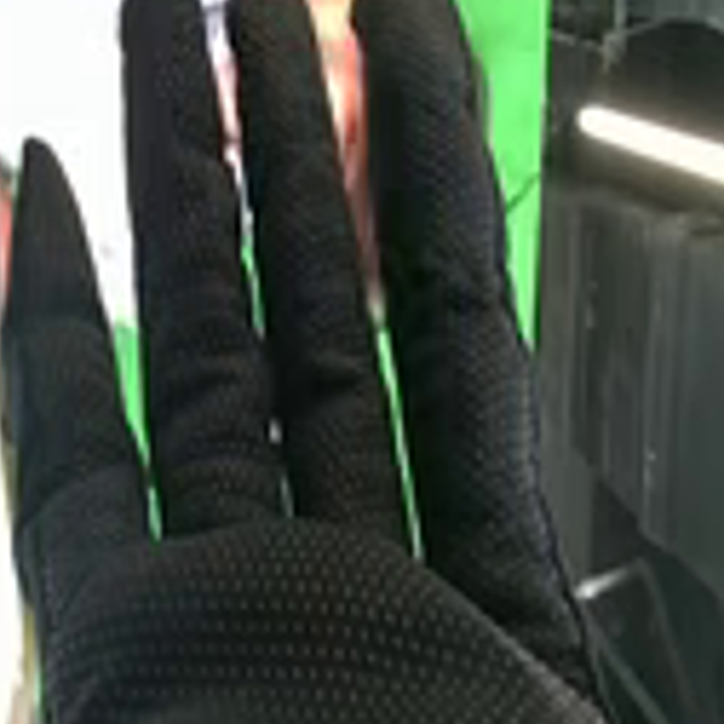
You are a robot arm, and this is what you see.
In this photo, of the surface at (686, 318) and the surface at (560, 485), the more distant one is the surface at (560, 485).
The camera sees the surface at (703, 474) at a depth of 270 cm.
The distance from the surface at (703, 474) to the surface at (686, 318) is 34 cm.
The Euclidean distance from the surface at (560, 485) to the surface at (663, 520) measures 84 cm.
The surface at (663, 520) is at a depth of 296 cm.
